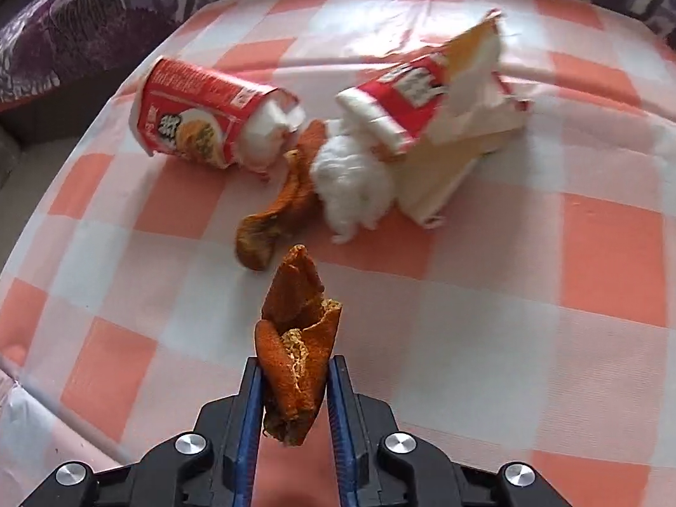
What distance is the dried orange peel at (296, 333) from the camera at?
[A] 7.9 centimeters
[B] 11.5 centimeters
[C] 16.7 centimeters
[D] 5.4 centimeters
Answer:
B
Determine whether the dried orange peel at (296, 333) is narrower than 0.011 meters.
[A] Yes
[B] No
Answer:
B
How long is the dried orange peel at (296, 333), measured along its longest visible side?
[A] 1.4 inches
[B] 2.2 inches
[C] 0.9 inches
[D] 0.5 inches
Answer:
B
